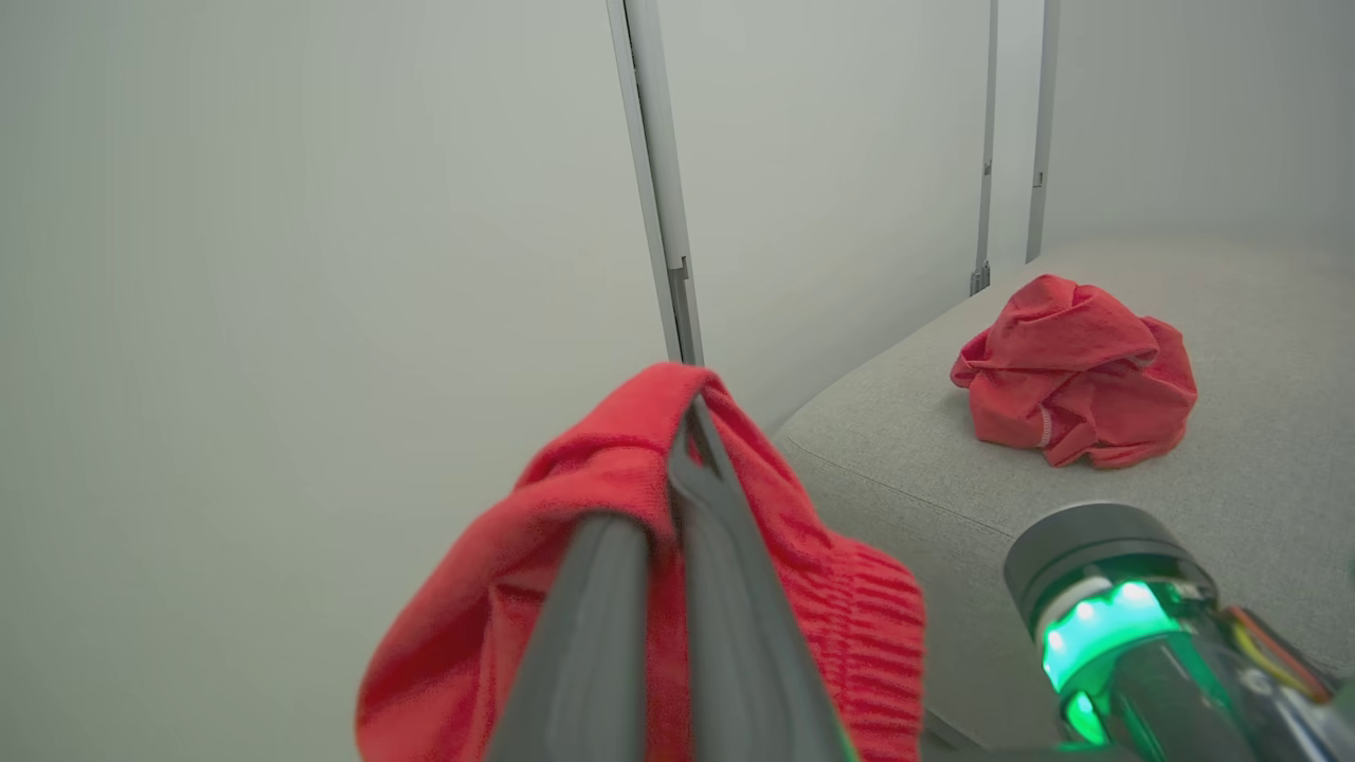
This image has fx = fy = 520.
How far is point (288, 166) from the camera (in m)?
0.442
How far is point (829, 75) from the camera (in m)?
0.908
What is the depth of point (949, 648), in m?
0.445
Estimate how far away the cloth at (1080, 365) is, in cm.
42.3
